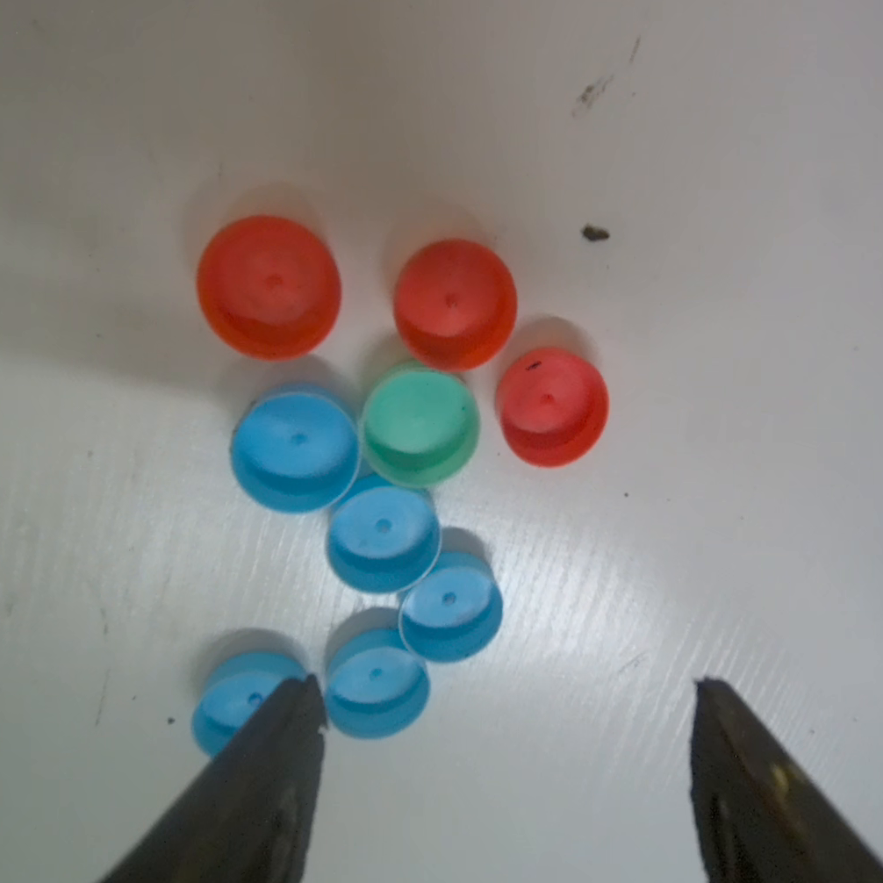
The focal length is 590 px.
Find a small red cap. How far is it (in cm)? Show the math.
Location: (265, 267)
Opposite edges: (237, 349), (300, 225)
Apparent size = √((300 - 237)² + (349 - 225)²) = 139 px
Physical size ≈ 2.6 cm
Distance = focal length · physical size / apparent size = 590 · 2.6 / 139 = 11.0 cm
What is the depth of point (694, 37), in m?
0.12
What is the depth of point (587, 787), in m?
0.18
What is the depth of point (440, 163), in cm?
12.1
